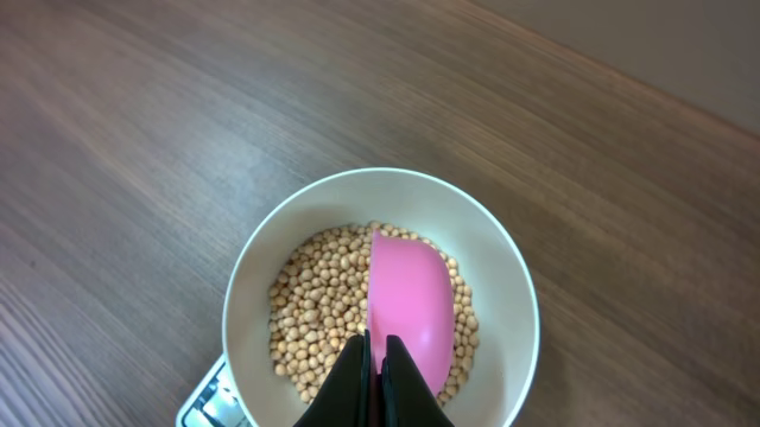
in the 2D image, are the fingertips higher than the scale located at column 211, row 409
Yep.
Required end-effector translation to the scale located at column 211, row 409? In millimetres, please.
115 mm left, 164 mm down and 113 mm forward from the fingertips.
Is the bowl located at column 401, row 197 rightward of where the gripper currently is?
yep
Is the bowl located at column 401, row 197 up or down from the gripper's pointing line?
In gripper coordinates, the vertical direction toward the bowl located at column 401, row 197 is down.
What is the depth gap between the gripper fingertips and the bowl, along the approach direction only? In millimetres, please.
Around 161 mm to go.
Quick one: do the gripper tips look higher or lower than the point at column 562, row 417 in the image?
The gripper tips are higher in the image.
